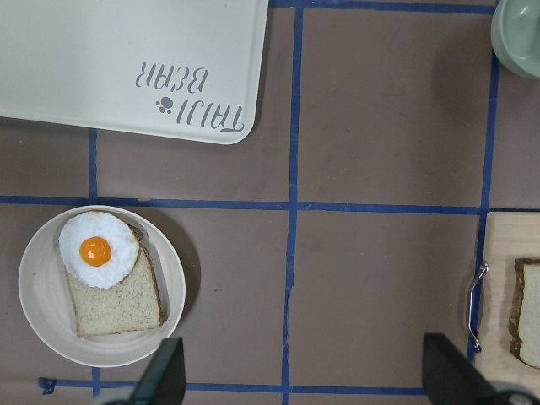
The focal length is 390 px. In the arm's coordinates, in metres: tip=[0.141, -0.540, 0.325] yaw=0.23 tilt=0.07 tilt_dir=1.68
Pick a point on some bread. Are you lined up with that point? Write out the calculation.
Bread: pixel (524, 322)
Where the gripper would land: (280, 237)
Gap right in the image ≈ 0.293 m
Gap up in the image ≈ -0.108 m
Image right, in the arm's axes = (cos(yaw), sin(yaw)) = (cos(0.23), sin(0.23)) = (0.974, 0.228)
Image up, in the arm's axes = (-sin(yaw), cos(yaw)) = (-0.228, 0.974)
Move = gap right * image right + gap up * image up = 0.293 * (0.974, 0.228) + (-0.108) * (-0.228, 0.974) = (0.310, -0.038) m
Goal = tip + move = (0.141, -0.540) + (0.310, -0.038) = (0.451, -0.578) m
Distance to move = sqrt(0.310^2 + (-0.038)^2) = 0.312 m
Lined up (within 0.02 m)? 0.312 >= 0.02, so no
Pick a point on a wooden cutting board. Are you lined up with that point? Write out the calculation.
Wooden cutting board: pixel (512, 232)
Where the gripper would land: (280, 237)
Gap right in the image ≈ 0.283 m
Gap up in the image ≈ 0.002 m
Image right, in the arm's axes = (cos(yaw), sin(yaw)) = (cos(0.23), sin(0.23)) = (0.974, 0.228)
Image up, in the arm's axes = (-sin(yaw), cos(yaw)) = (-0.228, 0.974)
Move = gap right * image right + gap up * image up = 0.283 * (0.974, 0.228) + 0.002 * (-0.228, 0.974) = (0.275, 0.066) m
Goal = tip + move = (0.141, -0.540) + (0.275, 0.066) = (0.416, -0.474) m
Distance to move = sqrt(0.275^2 + 0.066^2) = 0.283 m
Lined up (within 0.02 m)? 0.283 >= 0.02, so no
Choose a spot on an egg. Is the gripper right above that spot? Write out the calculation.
Egg: pixel (98, 245)
Where the gripper would land: (280, 237)
Gap right in the image ≈ -0.213 m
Gap up in the image ≈ 0.001 m
Image right, in the arm's axes = (cos(yaw), sin(yaw)) = (cos(0.23), sin(0.23)) = (0.974, 0.228)
Image up, in the arm's axes = (-sin(yaw), cos(yaw)) = (-0.228, 0.974)
Move = gap right * image right + gap up * image up = -0.213 * (0.974, 0.228) + 0.001 * (-0.228, 0.974) = (-0.208, -0.048) m
Goal = tip + move = (0.141, -0.540) + (-0.208, -0.048) = (-0.067, -0.588) m
Distance to move = sqrt((-0.208)^2 + (-0.048)^2) = 0.213 m
Lined up (within 0.02 m)? 0.213 >= 0.02, so no
